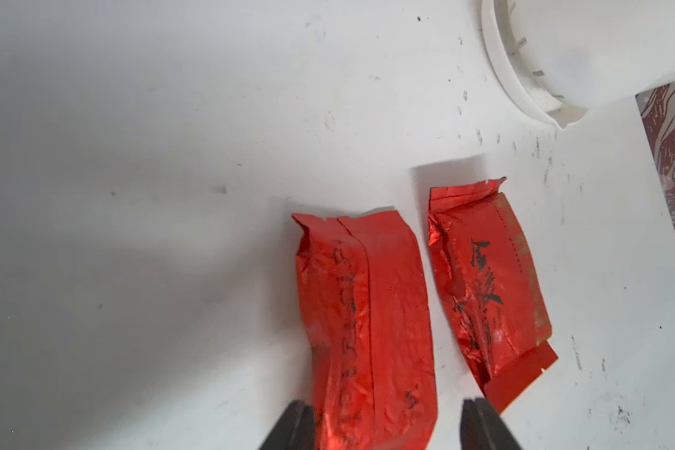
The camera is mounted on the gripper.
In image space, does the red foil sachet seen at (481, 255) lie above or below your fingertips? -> above
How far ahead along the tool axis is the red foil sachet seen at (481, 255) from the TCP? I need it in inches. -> 3.4
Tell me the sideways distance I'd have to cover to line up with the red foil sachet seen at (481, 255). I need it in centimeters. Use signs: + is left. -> -4.3
